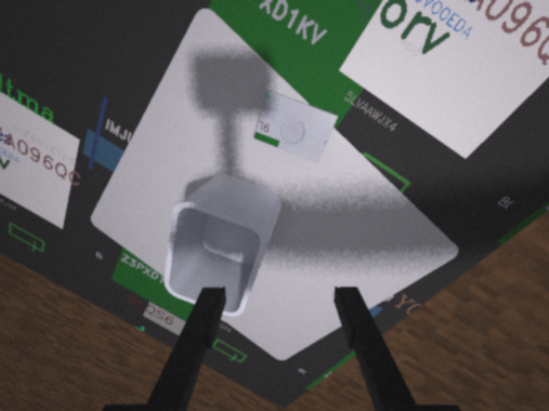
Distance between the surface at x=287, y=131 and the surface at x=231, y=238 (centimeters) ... 15.9
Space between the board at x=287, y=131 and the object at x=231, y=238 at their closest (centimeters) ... 5.3
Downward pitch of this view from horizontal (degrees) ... 64
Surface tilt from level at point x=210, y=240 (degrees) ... 0
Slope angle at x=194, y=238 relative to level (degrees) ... 90
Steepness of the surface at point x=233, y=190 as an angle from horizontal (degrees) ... 90
